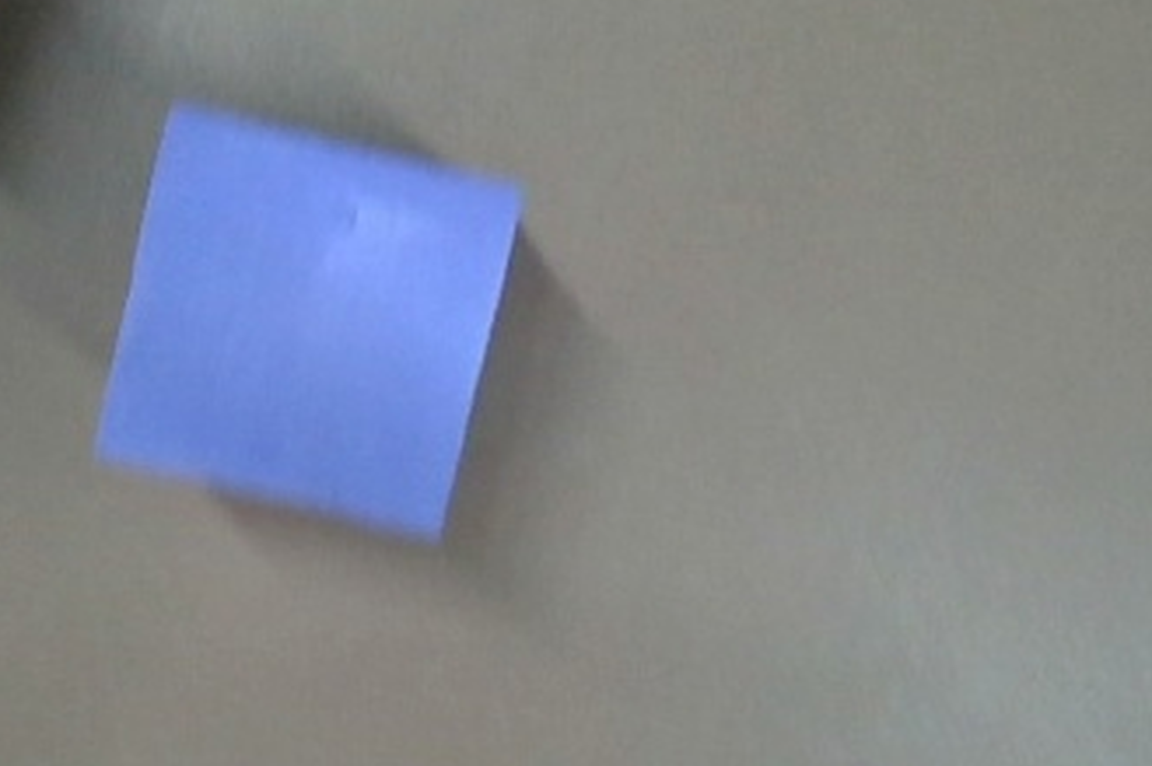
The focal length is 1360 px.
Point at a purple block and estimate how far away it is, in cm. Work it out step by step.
Position in the image: (313, 278)
Endpoints: (263, 497), (350, 144)
Span in pixels = √((350 − 263)² + (497 − 144)²) = 364 px
True span ≈ 6.0 cm
Distance = focal length × true span / span in pixels = 1360 × 6.0 / 364 = 22.4 cm
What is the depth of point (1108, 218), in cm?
28.1
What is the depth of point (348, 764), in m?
0.292
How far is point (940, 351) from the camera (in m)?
0.284
